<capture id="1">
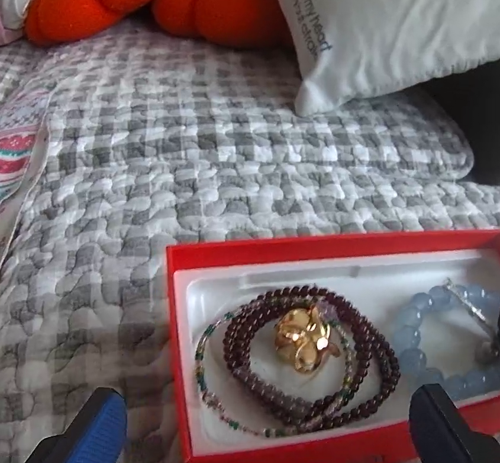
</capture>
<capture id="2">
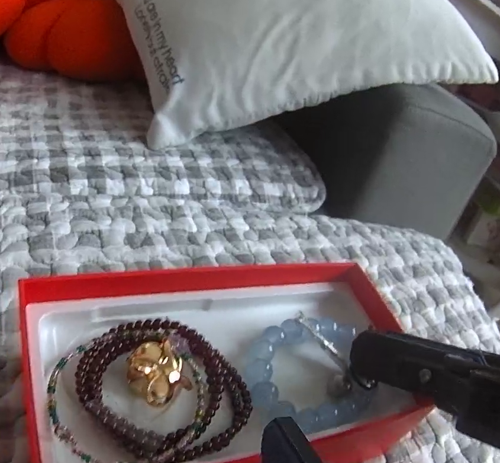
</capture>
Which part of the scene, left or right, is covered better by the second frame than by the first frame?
right
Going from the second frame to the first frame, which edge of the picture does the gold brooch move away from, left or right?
left
